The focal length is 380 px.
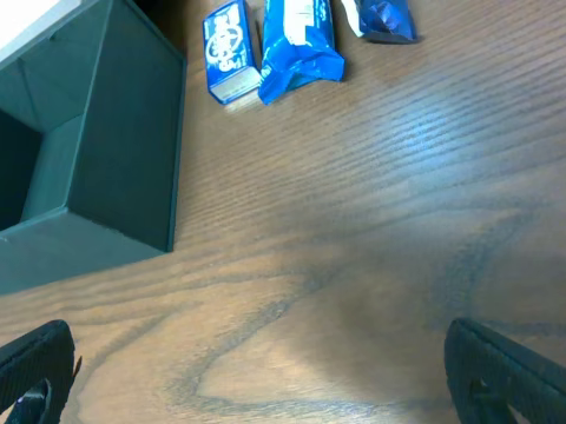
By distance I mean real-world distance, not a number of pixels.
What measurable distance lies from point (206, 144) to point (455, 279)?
18.3cm

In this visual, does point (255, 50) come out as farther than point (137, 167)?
Yes

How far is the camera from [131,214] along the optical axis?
0.226 m

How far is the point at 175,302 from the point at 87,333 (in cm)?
7.8

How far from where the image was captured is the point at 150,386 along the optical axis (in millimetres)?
216

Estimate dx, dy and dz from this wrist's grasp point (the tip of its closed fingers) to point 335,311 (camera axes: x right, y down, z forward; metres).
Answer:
(0.033, 0.014, 0.092)

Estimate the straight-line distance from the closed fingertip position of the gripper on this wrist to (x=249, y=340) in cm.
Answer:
11.1

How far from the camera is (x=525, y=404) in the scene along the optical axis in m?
0.069

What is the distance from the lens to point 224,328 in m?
0.210

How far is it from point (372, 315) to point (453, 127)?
0.332 ft

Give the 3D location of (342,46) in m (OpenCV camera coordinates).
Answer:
(0.038, -0.108, 0.251)

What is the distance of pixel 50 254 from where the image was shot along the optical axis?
0.237m

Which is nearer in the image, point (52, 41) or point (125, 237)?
point (125, 237)

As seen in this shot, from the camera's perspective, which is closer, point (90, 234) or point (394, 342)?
point (394, 342)

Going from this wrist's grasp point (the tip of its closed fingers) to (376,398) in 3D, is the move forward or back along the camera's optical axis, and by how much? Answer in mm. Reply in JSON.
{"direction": "forward", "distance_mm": 70}

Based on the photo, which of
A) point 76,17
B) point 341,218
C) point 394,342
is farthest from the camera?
point 76,17

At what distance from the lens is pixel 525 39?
19.8cm

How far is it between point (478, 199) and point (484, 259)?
28 millimetres

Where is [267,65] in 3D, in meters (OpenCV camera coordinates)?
(-0.010, -0.089, 0.230)

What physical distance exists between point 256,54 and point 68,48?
0.166 meters

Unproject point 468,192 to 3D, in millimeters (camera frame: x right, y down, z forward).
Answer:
(84, -9, 181)

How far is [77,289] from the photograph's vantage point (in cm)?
27.8

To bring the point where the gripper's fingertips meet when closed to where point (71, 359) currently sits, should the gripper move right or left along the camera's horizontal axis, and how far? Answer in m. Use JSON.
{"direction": "left", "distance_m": 0.047}

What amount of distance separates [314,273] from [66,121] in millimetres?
318

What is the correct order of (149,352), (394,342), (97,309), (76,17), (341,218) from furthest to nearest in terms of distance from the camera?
(76,17)
(97,309)
(149,352)
(341,218)
(394,342)

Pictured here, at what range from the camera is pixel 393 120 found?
0.213 m

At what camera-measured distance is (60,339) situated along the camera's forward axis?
89 millimetres
